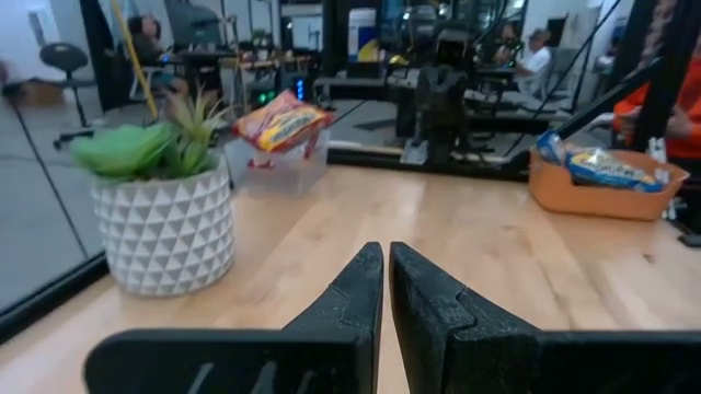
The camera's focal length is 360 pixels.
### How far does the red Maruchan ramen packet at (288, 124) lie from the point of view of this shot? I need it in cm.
59.8 cm

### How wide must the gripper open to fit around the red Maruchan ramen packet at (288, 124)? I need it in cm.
13.0 cm

